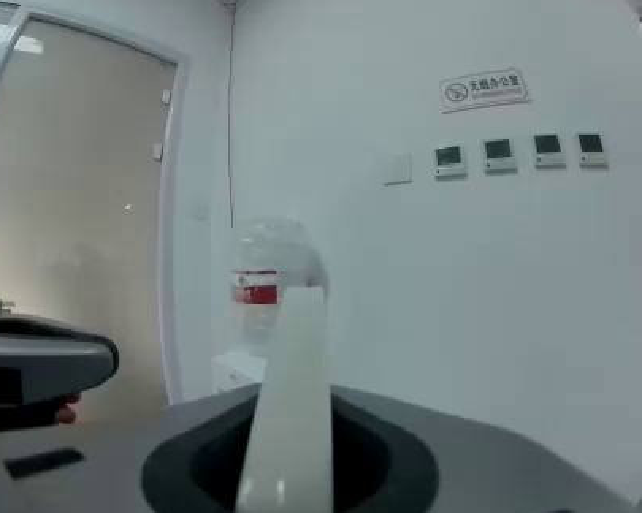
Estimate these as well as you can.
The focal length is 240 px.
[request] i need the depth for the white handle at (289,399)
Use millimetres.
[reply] 69 mm
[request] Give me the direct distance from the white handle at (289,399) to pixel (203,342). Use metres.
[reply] 1.354 m
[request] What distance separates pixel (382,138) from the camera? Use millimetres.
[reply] 753 mm
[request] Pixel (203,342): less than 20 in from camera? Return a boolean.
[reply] false
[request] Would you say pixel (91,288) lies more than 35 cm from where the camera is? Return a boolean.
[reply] true
